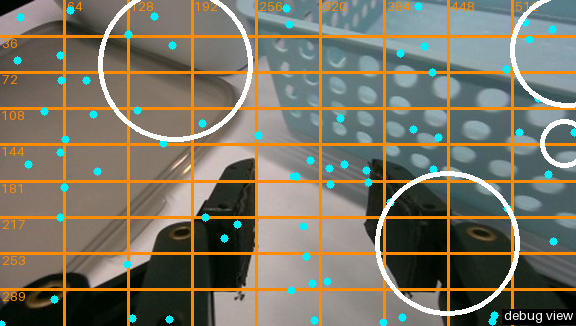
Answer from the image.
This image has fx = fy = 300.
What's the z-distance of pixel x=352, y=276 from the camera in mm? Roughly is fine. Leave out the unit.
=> 137
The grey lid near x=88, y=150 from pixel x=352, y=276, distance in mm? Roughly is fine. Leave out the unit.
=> 201
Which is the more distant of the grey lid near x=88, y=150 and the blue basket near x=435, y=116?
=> grey lid
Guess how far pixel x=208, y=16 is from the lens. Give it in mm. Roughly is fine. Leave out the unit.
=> 199
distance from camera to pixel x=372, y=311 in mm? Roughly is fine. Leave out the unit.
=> 128
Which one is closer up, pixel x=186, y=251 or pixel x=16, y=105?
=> pixel x=186, y=251
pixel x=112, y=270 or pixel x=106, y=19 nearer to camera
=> pixel x=112, y=270
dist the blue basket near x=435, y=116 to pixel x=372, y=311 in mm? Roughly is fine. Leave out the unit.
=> 87
